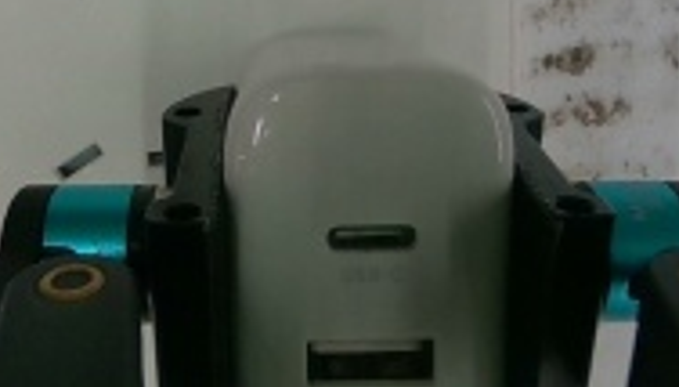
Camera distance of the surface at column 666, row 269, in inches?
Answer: 3 in.
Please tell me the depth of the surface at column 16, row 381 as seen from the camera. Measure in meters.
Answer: 0.06 m.
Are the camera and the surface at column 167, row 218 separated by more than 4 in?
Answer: No.
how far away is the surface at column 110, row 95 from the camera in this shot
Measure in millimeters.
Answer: 117 mm.
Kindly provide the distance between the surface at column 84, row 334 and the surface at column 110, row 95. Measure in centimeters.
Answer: 6 cm.
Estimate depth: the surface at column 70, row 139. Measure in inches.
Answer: 5 in.
